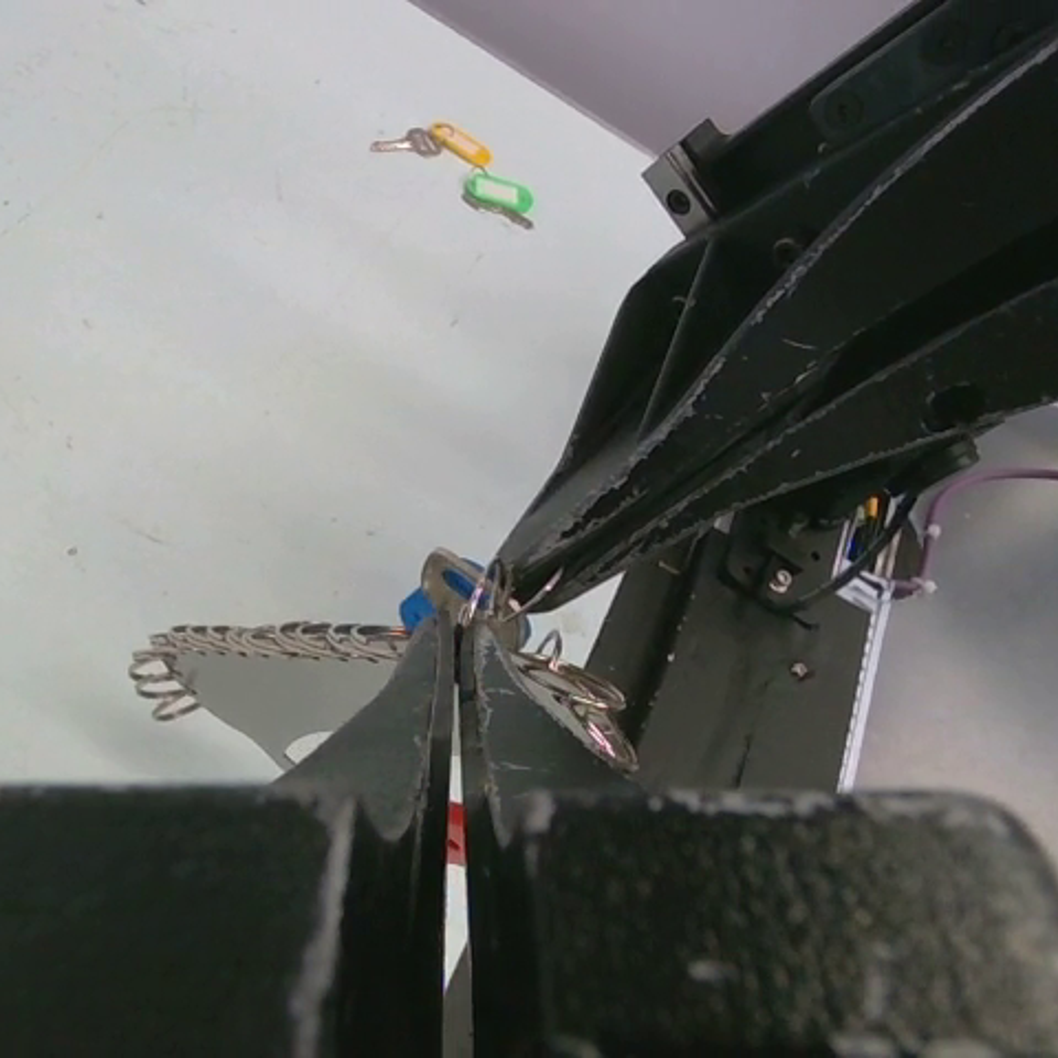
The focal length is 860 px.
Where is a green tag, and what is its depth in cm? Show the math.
Position in the image: (490, 188)
Opposite edges: (466, 180), (533, 204)
Span in the image = √((533 − 466)² + (204 − 180)²) = 71 px
Real span ≈ 5.0 cm
Depth = focal length × real span / span in the image = 860 × 5.0 / 71 = 60.6 cm
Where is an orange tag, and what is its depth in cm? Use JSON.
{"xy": [455, 142], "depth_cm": 62.3}
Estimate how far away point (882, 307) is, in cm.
13.5
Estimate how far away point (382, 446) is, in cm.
48.5
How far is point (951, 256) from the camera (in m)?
0.13
